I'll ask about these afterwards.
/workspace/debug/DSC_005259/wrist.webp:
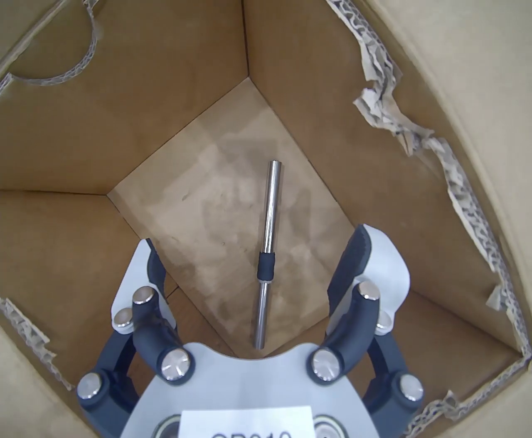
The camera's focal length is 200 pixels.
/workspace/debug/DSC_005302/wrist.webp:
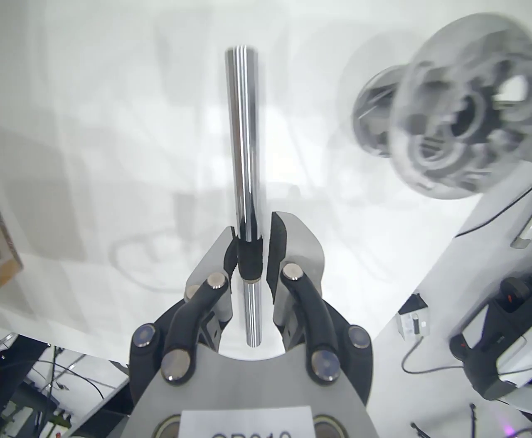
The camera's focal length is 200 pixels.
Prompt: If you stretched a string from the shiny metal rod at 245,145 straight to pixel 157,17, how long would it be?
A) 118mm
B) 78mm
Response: B

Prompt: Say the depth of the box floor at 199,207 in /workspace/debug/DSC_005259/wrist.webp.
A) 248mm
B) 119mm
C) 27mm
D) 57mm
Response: A

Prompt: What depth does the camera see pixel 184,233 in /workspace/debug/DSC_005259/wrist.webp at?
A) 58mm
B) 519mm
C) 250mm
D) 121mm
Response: C

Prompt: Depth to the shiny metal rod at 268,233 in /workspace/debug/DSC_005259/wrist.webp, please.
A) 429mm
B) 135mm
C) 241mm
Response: C

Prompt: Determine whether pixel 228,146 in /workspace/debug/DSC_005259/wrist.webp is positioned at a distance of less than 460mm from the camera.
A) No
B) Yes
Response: B

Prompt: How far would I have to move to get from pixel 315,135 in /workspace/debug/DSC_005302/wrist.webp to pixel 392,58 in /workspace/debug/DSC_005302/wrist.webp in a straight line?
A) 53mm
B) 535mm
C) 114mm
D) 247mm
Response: A

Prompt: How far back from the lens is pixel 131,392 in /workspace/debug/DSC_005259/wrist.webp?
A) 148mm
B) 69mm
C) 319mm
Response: B

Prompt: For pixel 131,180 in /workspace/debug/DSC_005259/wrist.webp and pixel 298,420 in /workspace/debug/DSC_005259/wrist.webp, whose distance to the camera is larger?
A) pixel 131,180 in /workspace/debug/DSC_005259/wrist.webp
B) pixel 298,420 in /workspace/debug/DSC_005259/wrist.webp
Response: A

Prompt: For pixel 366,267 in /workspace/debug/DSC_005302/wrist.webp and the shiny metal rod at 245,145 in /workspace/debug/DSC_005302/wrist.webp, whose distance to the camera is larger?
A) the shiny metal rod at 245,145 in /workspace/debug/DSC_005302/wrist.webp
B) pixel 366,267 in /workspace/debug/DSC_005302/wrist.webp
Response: B

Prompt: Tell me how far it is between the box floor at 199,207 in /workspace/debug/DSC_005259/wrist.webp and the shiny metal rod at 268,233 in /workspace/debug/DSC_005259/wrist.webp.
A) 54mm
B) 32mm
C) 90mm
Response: C

